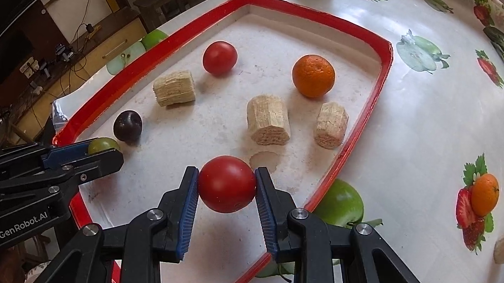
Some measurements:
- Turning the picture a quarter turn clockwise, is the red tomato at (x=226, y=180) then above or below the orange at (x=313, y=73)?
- Above
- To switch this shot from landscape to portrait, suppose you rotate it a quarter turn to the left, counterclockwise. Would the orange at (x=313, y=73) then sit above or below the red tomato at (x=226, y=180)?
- Above
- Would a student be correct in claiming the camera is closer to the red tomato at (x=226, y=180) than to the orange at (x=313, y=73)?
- Yes
